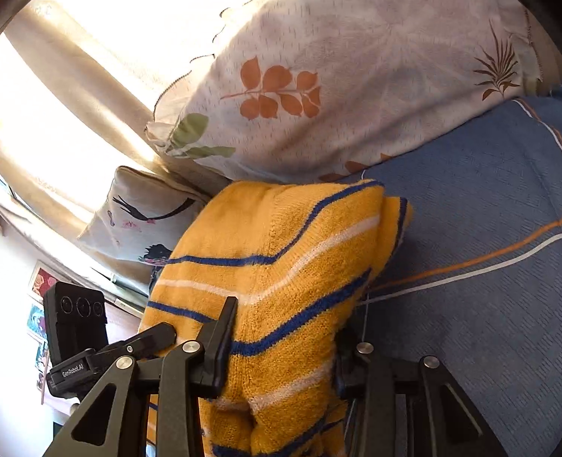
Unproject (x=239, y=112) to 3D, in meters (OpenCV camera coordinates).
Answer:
(-0.040, -0.115, 0.204)

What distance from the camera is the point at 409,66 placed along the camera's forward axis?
0.131 m

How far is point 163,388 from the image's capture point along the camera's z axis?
52 millimetres

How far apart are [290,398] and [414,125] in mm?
242

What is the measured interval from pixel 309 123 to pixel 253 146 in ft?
0.230

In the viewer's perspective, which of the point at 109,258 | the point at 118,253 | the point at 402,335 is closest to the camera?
the point at 402,335

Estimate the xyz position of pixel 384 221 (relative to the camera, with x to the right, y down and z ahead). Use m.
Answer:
(0.054, -0.004, 0.113)

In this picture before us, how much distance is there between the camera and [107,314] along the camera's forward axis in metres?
1.392

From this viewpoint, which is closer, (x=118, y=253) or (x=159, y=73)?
(x=159, y=73)

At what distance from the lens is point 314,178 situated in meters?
0.291

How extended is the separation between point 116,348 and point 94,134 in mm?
364

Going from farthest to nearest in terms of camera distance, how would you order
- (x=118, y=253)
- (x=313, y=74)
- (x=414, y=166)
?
(x=118, y=253) > (x=414, y=166) > (x=313, y=74)

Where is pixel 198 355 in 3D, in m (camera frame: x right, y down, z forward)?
(-0.031, 0.048, 0.074)

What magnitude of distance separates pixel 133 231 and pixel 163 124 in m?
0.202

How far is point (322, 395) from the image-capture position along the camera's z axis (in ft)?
0.235

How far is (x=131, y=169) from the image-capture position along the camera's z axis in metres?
0.257

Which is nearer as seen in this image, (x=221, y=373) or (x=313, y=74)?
(x=221, y=373)

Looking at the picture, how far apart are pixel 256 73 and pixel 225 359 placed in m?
0.208

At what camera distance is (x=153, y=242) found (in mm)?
386

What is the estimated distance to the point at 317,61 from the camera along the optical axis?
148mm

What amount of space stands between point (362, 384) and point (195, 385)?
2.32 inches

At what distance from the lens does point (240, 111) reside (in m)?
0.202

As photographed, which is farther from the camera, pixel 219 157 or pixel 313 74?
pixel 219 157
